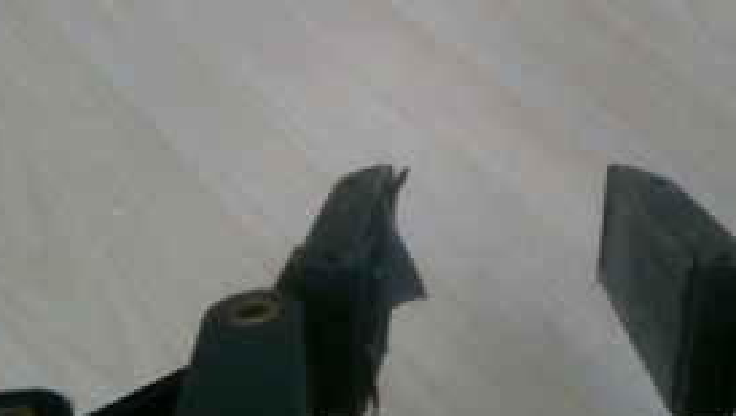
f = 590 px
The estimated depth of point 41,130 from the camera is 20 centimetres.
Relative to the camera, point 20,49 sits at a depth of 21 centimetres.
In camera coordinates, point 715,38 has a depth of 16 centimetres.
